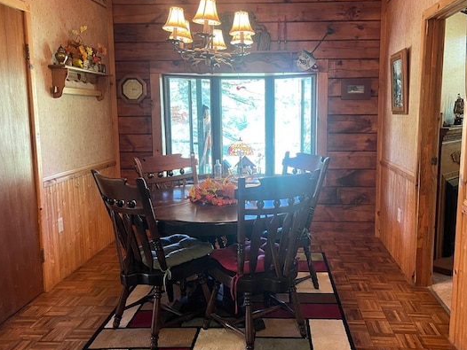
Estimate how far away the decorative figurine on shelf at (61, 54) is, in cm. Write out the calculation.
Edges: (61, 45), (61, 64)
Actual size ≈ 14.5 cm
Size in the image = 64 − 45 = 19 px
Focal length ≈ 400 px
Depth = focal length × actual size / size in the image = 400 × 14.5 / 19 = 305.3 cm
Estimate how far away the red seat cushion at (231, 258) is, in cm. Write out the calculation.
Edges: (210, 255), (265, 255)
Actual size ≈ 29.4 cm
Size in the image = 265 − 210 = 55 px
Depth = focal length × actual size / size in the image = 400 × 29.4 / 55 = 213.8 cm
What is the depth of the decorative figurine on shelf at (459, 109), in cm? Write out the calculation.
Edges: (459, 93), (456, 125)
Actual size ≈ 26.1 cm
Size in the image = √((459 − 456)² + (125 − 93)²) = 32 px
Depth = focal length × actual size / size in the image = 400 × 26.1 / 32 = 326.2 cm
